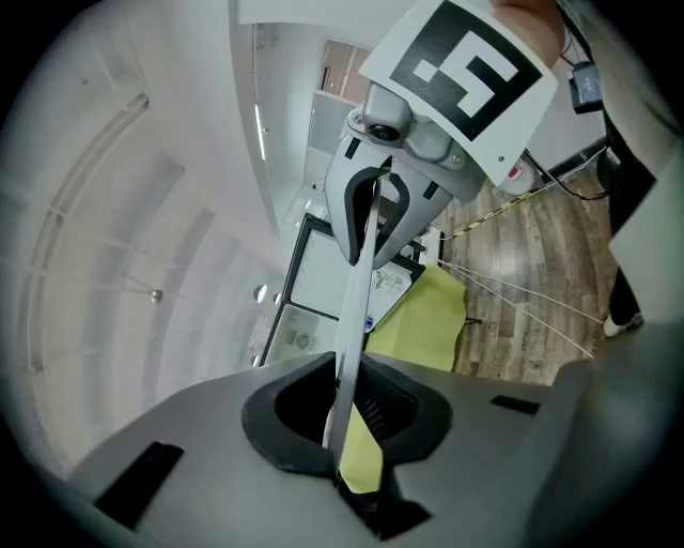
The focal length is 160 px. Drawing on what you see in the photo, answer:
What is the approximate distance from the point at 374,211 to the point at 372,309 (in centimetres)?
55.6

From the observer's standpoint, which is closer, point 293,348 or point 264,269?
point 293,348

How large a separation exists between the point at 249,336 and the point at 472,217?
5.206 metres

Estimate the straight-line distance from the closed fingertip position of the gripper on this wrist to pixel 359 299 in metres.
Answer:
0.036

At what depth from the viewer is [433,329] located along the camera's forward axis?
2.125 feet

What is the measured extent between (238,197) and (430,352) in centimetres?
334.6

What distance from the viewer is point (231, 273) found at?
3659 mm

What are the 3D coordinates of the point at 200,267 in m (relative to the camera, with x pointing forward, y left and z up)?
(2.886, 3.126, 0.140)

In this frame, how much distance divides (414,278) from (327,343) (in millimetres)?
660

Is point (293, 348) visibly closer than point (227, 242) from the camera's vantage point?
Yes

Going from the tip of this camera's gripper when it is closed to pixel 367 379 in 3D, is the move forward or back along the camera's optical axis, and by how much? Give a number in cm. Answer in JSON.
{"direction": "back", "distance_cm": 3.0}

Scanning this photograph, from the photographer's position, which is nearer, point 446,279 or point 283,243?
point 446,279

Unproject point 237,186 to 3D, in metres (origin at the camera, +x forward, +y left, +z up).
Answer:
(2.227, 1.740, 1.445)

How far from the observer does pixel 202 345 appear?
3052 mm

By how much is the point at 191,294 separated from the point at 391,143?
14.070 feet

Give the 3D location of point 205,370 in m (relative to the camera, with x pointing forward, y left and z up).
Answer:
(3.177, 3.678, -2.631)

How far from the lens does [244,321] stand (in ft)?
12.882

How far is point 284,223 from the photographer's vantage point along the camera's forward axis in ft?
11.964

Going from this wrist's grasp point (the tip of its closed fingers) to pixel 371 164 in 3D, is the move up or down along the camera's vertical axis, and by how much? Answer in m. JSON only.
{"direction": "up", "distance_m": 0.133}

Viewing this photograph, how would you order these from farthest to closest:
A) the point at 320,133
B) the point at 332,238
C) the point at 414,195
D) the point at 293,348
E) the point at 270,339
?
the point at 320,133
the point at 293,348
the point at 270,339
the point at 332,238
the point at 414,195

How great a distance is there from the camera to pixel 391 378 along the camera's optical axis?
6.4cm

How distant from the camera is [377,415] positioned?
0.219 feet

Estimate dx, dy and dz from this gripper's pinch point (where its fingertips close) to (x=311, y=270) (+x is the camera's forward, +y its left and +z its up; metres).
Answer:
(0.480, 0.122, 0.065)

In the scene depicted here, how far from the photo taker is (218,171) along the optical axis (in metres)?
1.911

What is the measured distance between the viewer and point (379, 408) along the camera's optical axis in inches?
2.58

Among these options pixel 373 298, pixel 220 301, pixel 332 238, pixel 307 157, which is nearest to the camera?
pixel 332 238

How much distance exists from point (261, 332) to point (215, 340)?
1.292 meters
